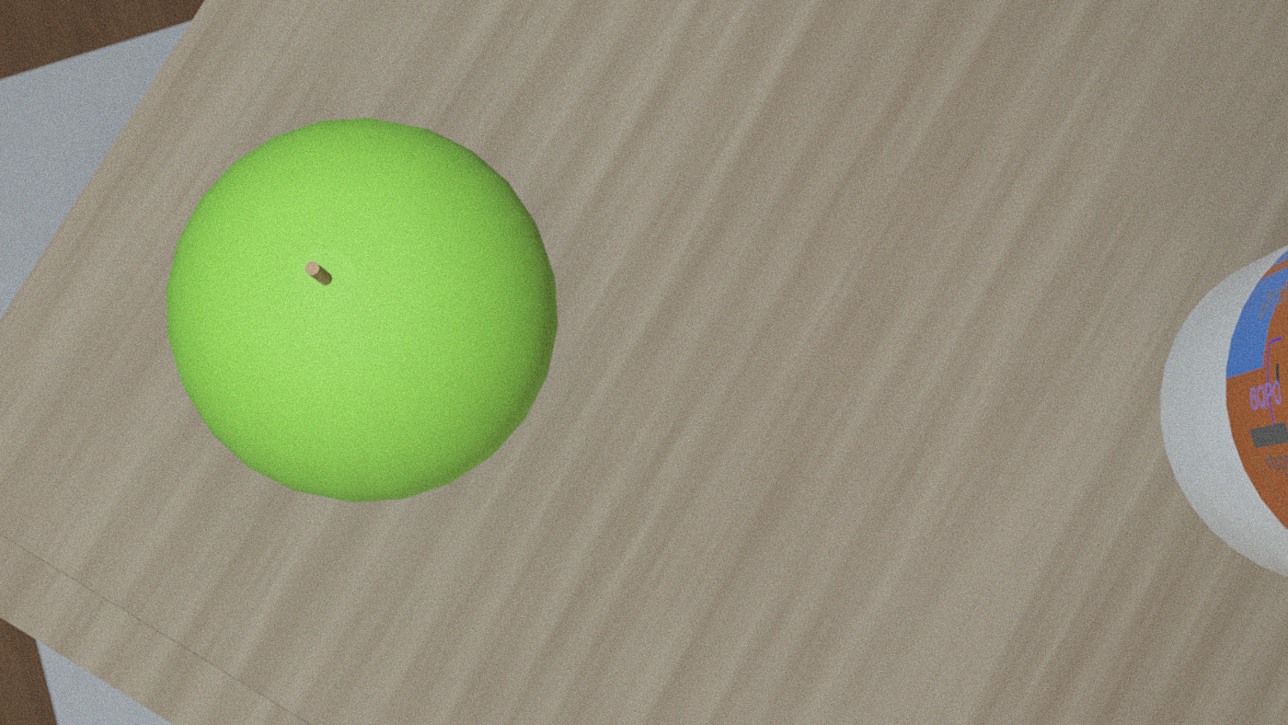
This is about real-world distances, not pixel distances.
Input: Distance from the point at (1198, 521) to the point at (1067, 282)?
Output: About 0.060 m
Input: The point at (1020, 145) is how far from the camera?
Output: About 0.341 m
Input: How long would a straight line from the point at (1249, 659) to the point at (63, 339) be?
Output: About 0.276 m
